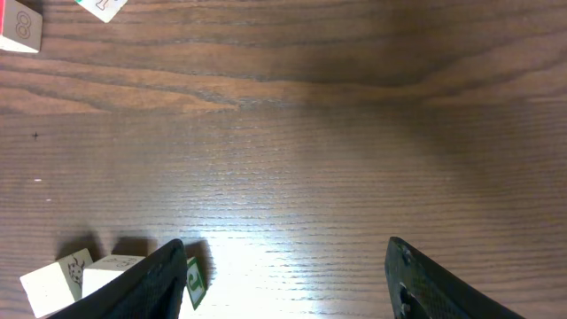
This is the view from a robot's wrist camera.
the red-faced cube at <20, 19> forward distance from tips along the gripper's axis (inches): 6.1
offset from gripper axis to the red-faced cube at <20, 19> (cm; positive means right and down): -18.9, -7.7
